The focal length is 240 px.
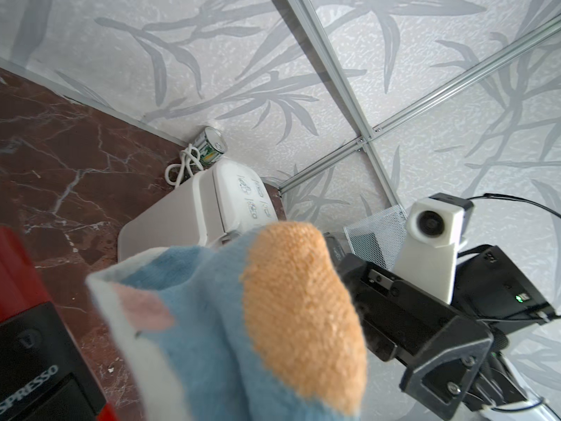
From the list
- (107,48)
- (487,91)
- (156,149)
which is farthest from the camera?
(487,91)

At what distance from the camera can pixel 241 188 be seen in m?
0.288

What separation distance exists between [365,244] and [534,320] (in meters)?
0.577

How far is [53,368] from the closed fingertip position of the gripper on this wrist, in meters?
0.130

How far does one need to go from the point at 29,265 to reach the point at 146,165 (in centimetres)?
36.5

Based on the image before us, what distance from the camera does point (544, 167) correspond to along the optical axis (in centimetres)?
64.7

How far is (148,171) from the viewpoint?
47.1 centimetres

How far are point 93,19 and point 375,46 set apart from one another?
0.562 meters

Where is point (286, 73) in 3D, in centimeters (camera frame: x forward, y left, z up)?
(55.1, -1.4, 30.0)

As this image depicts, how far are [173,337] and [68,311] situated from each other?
0.343m

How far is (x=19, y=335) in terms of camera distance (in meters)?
0.119

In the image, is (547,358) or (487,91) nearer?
(547,358)

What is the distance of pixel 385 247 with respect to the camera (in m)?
0.782

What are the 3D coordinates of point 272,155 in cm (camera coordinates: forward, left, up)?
(82.8, 3.1, 18.0)

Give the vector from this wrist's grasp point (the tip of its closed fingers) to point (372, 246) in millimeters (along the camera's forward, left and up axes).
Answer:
(686, -301, -60)

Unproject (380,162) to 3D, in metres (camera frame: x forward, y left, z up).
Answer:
(0.841, -0.349, 0.156)

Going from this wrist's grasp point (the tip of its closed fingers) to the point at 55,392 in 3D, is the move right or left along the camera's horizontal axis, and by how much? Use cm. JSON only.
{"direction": "left", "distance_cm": 11.8}

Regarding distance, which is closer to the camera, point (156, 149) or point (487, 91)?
point (156, 149)

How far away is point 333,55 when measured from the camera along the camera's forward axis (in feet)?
1.624

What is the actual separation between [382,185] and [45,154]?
84.5 cm

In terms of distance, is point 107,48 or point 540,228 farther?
point 540,228

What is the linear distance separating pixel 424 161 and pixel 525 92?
28.5 cm

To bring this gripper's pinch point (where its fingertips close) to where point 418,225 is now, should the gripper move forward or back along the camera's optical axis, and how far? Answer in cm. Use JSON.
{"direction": "forward", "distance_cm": 11.0}

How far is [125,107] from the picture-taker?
486mm

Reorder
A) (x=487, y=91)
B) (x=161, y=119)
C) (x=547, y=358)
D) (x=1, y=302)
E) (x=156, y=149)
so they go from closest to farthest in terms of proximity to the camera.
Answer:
(x=1, y=302) < (x=156, y=149) < (x=161, y=119) < (x=547, y=358) < (x=487, y=91)

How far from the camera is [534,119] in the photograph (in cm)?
67.0

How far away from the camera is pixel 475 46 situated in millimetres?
666
